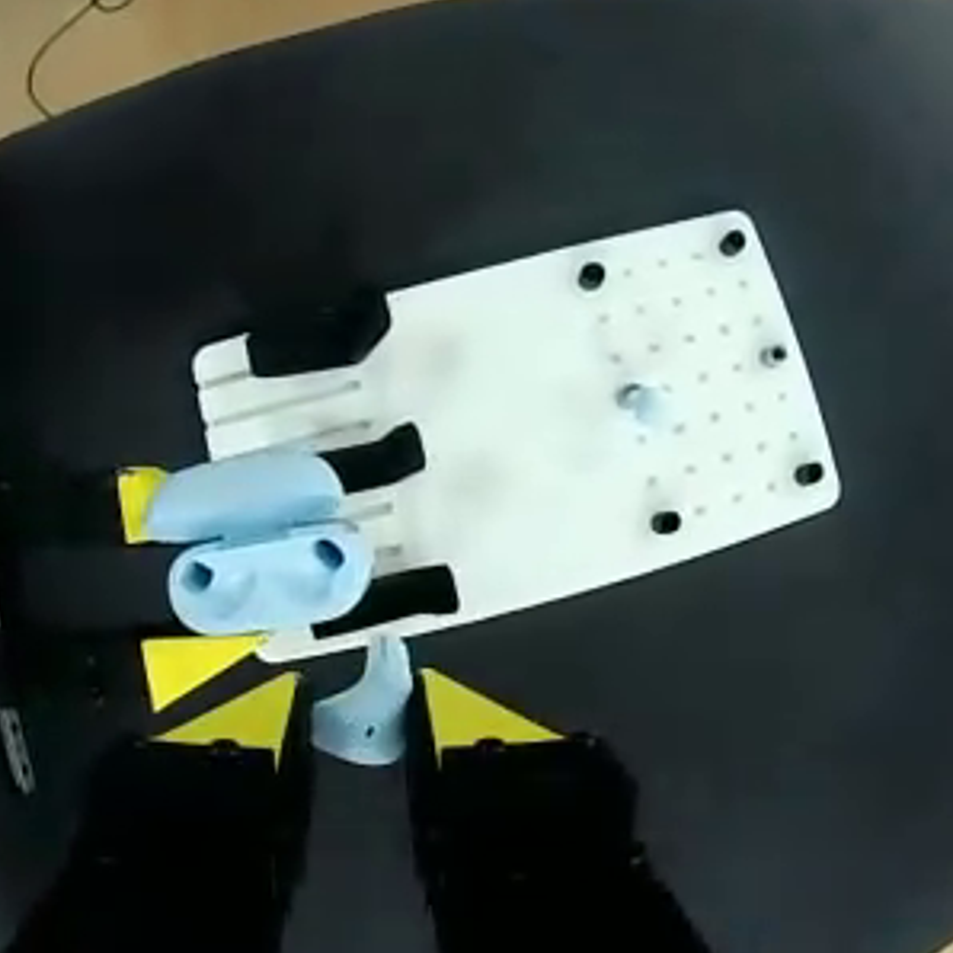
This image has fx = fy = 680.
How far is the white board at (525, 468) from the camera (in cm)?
31.8
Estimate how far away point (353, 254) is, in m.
0.33
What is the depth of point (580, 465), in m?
0.30
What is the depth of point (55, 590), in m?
0.33
